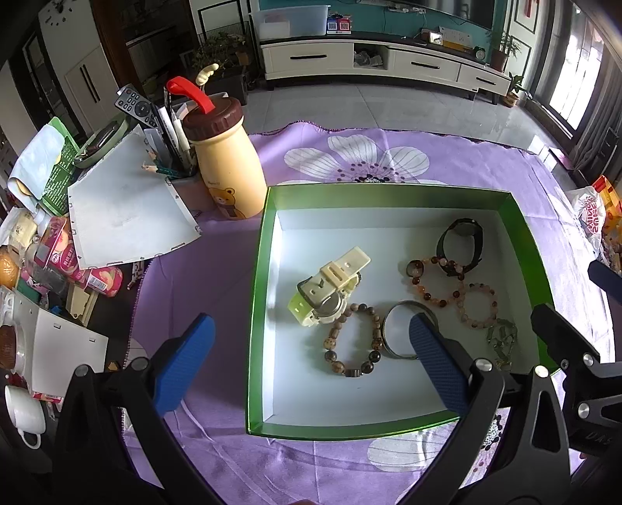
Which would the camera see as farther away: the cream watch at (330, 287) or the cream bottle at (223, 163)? the cream bottle
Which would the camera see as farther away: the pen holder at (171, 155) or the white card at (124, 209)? the pen holder
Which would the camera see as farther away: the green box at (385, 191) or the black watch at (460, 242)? the black watch
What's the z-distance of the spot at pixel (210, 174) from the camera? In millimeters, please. approximately 231 mm
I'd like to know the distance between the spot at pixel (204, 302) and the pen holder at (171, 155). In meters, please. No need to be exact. approximately 0.20 m
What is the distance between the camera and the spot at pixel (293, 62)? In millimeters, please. approximately 1241 mm
